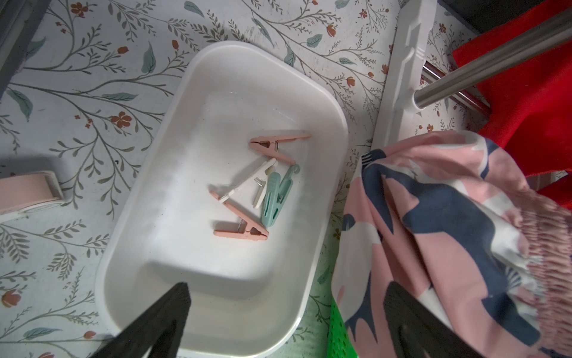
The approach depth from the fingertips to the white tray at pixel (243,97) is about 7.4 inches.
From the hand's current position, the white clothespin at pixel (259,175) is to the left.
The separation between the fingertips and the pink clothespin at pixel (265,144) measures 6.7 inches.
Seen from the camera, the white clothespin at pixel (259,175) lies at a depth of 9.0 inches.
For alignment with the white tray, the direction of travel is left.
